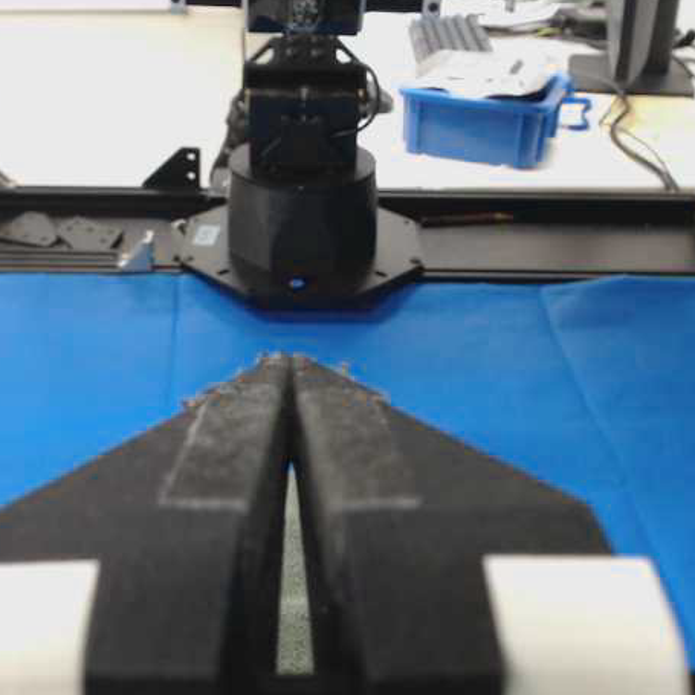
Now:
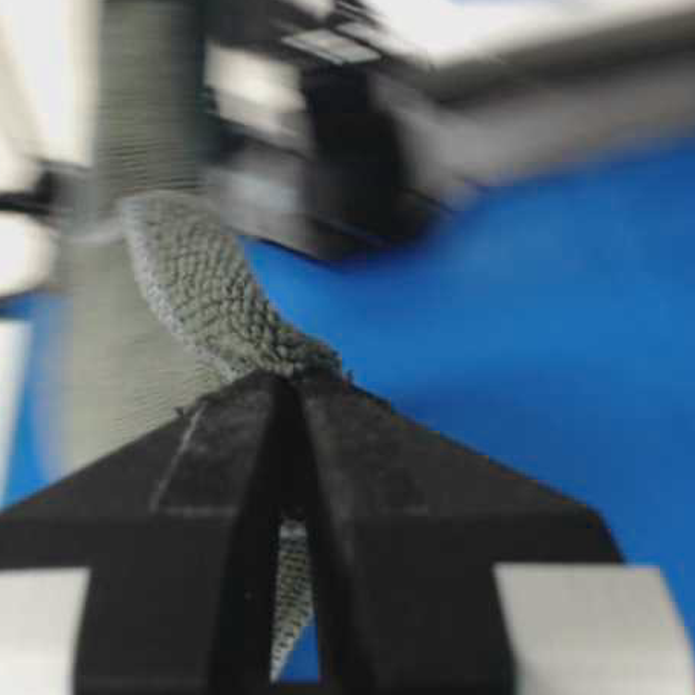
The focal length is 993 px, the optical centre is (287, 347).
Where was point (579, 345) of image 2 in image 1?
[514, 427]
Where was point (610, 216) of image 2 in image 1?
[564, 332]
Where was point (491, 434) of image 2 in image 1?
hidden
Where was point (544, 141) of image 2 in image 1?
[506, 266]
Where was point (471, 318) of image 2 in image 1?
[399, 383]
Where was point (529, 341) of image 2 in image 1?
[459, 414]
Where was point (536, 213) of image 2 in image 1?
[488, 315]
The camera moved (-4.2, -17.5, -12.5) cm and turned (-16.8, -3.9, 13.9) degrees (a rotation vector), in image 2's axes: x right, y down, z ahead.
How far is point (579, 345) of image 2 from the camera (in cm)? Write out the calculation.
In image 1: (514, 427)
Lens distortion: small
Without the rotation = (514, 427) rotated by (16.8, 3.9, -13.9) degrees = (571, 65)
Parallax in y = 65 - 345 = -280 px
Pixels from centre = 65 - 347 = -282 px
Depth = (focal length · move down - pixels from centre · move ahead) / parallax = (993 · (-17.5) - (-282) · (-12.5)) / (-280) = (-17377.5 - 3525) / (-280) = -20902.5 / (-280) = 74.7 cm
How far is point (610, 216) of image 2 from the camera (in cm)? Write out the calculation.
In image 1: (564, 332)
Lens distortion: small
Without the rotation = (564, 332) rotated by (16.8, 3.9, -13.9) degrees = (607, -53)
Parallax in y = -53 - 216 = -269 px
Pixels from centre = -53 - 347 = -400 px
Depth = (focal length · move down - pixels from centre · move ahead) / parallax = (993 · (-17.5) - (-400) · (-12.5)) / (-269) = (-17377.5 - 5000) / (-269) = -22377.5 / (-269) = 83.2 cm
